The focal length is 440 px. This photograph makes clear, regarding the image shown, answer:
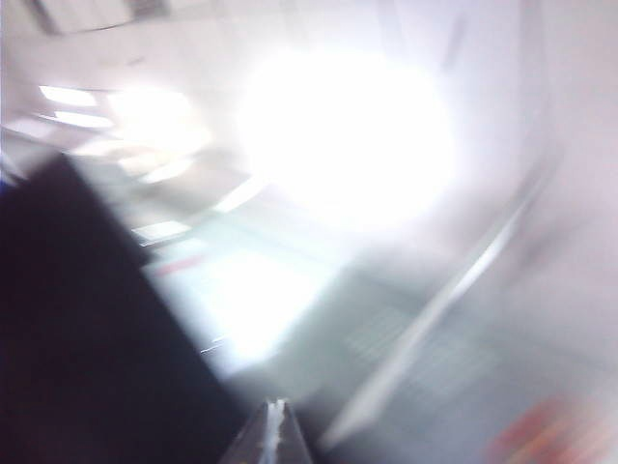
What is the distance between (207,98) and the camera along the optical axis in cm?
172.5

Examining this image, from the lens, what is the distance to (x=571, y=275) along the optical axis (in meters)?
1.120

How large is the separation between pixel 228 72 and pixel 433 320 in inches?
43.03

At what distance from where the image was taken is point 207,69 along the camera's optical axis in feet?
5.383

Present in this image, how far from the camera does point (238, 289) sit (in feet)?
5.129

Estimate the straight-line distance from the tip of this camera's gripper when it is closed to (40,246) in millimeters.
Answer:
466

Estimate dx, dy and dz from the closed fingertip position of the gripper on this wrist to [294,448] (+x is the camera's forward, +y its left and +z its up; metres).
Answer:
(-0.014, -0.005, -0.001)

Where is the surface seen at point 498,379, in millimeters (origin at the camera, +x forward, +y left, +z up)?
(1094, -451, -363)

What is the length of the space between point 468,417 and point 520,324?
30.9cm

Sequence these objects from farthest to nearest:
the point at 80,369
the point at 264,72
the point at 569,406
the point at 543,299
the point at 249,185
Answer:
1. the point at 249,185
2. the point at 264,72
3. the point at 543,299
4. the point at 569,406
5. the point at 80,369

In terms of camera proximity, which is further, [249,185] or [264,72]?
[249,185]

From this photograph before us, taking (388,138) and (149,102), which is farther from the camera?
(149,102)

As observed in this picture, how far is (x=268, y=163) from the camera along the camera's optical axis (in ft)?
5.456

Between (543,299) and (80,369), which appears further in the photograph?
(543,299)

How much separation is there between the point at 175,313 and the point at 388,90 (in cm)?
85.4

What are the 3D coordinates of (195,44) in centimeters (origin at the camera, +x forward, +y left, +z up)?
(161.7, 44.7, 69.1)

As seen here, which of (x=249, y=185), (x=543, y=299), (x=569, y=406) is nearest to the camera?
(x=569, y=406)

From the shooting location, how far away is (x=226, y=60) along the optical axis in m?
1.546

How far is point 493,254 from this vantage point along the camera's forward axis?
1220mm

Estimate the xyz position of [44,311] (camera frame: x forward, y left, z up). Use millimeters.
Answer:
(482, 298, -86)

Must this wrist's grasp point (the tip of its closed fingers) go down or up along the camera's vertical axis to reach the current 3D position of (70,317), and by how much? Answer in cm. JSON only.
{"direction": "down", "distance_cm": 5.8}

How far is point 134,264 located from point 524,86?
0.864 metres

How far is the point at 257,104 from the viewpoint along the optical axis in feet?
5.087

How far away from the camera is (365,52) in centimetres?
116.1

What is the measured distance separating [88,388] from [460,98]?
3.142ft

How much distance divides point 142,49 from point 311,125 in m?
0.926

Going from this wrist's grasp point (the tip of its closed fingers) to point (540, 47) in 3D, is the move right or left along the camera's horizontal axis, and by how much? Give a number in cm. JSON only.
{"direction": "right", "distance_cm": 46.1}
